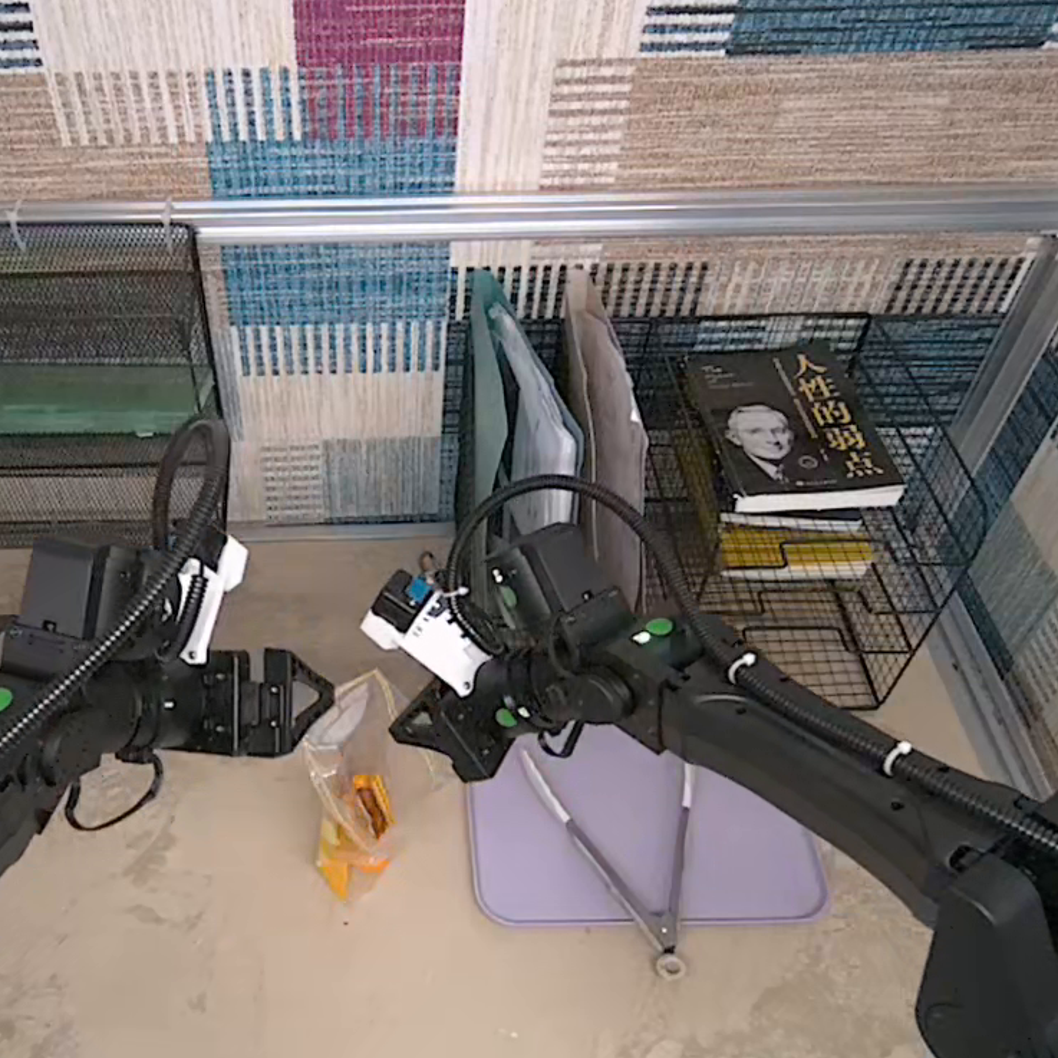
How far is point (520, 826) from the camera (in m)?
0.982
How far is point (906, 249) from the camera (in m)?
1.015
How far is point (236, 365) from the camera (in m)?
1.110
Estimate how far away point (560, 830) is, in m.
0.975
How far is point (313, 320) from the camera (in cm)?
107.2
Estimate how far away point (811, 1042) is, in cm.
87.7
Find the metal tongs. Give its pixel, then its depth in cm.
(669, 966), 89.1 cm
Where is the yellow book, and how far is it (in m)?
(780, 546), 0.923 m
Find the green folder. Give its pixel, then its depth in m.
(487, 335), 0.989 m
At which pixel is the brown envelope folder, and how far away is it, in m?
(607, 470), 1.024 m
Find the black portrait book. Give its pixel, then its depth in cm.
(788, 432), 99.7 cm
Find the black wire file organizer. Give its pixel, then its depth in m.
(837, 475), 0.954 m
